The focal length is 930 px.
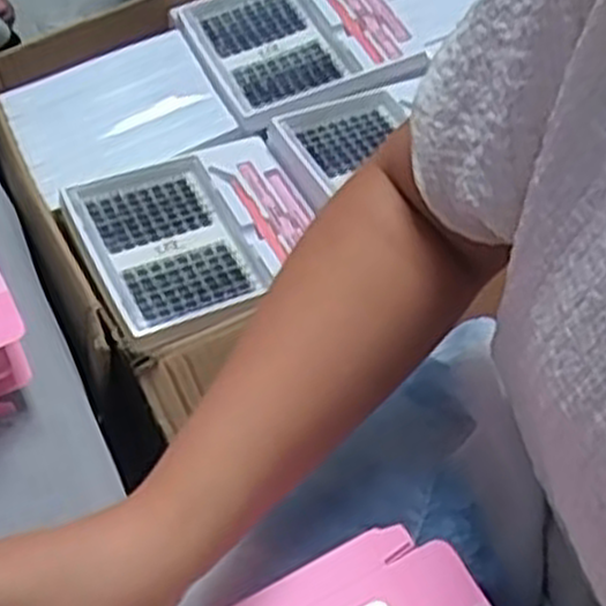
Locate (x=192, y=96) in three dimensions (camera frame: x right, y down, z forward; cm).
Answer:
(-9.6, -17.8, 80.0)

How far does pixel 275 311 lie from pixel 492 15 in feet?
0.483

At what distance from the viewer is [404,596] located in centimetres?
39.8

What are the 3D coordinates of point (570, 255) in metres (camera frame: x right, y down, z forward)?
(0.090, -0.016, 0.313)

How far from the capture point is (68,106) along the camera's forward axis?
0.798 m

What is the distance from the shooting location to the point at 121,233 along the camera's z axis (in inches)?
28.00

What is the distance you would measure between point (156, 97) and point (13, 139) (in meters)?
0.126

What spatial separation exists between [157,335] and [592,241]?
0.402m

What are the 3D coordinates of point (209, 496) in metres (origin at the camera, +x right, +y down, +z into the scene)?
(-0.036, 0.074, 0.354)

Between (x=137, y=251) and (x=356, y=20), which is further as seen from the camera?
(x=356, y=20)

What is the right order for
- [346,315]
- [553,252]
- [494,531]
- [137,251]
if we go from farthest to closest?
[137,251]
[494,531]
[346,315]
[553,252]

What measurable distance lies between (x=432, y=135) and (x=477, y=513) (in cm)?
20.9

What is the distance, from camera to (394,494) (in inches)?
18.55

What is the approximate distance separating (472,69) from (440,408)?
0.213 metres

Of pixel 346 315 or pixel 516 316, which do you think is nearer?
pixel 516 316

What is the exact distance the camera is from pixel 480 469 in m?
0.494

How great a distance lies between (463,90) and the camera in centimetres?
36.7

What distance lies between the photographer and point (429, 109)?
388 millimetres

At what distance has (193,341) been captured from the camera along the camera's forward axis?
64.6 cm

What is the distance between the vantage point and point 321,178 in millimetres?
753

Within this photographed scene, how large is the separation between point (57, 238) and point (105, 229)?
1.71 inches

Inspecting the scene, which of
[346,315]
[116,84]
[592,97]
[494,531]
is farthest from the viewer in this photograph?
[116,84]

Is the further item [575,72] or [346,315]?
[346,315]
